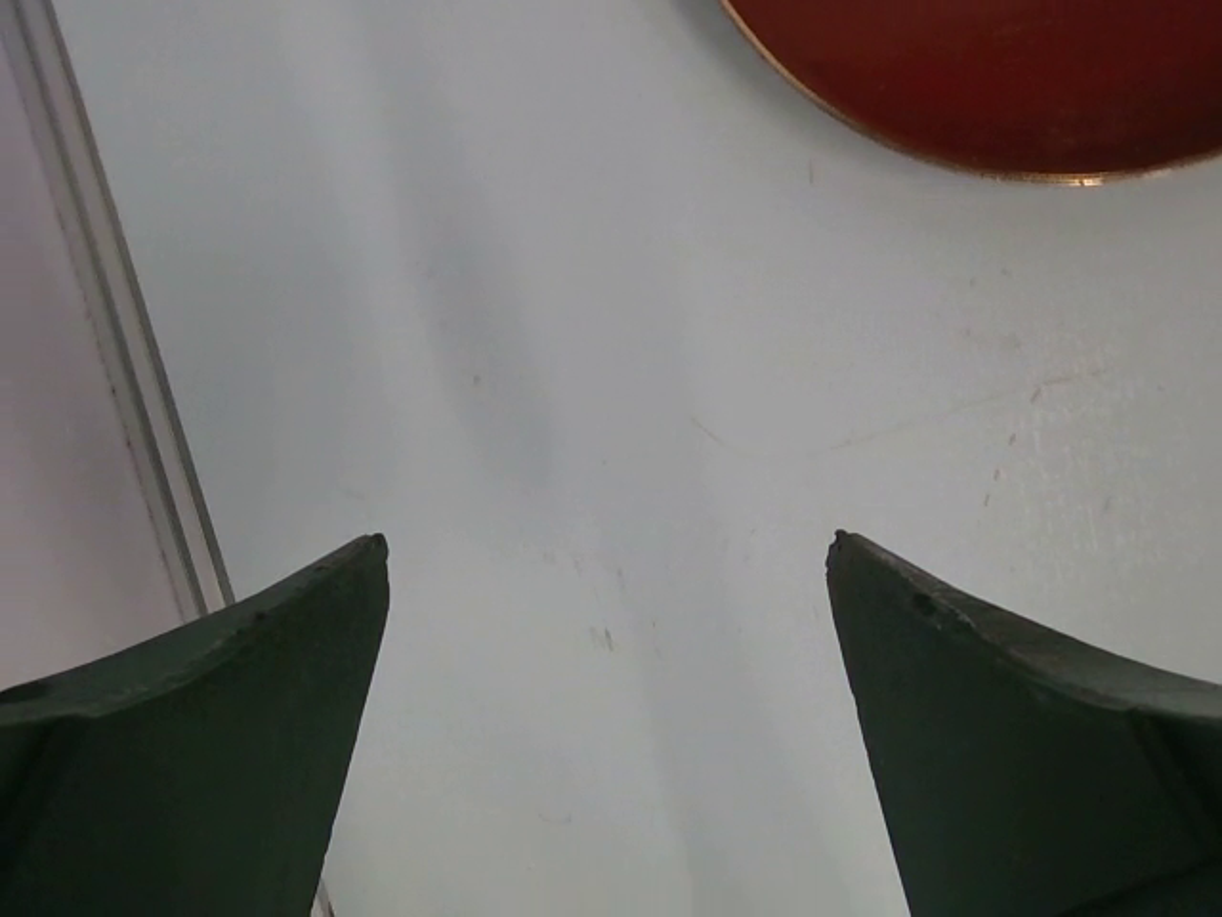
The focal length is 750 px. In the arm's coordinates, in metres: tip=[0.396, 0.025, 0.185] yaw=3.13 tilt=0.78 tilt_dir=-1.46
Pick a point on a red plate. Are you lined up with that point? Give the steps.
Red plate: at (1054, 90)
Where the gripper would land if it went straight down: (666, 459)
Offset right in the image: about 0.148 m
Offset up in the image: about 0.142 m
Image right, in the arm's axes = (cos(yaw), sin(yaw)) = (cos(3.13), sin(3.13)) = (-1.000, 0.012)
Image up, in the arm's axes = (-sin(yaw), cos(yaw)) = (-0.012, -1.000)
Move = offset right * image right + offset up * image up = 0.148 * (-1.000, 0.012) + 0.142 * (-0.012, -1.000) = (-0.150, -0.140) m
Target = tip + move = (0.396, 0.025) + (-0.150, -0.140) = (0.246, -0.115) m
Distance to move = sqrt((-0.150)^2 + (-0.140)^2) = 0.205 m
Lined up (within 0.02 m)? 0.205 >= 0.02, so no
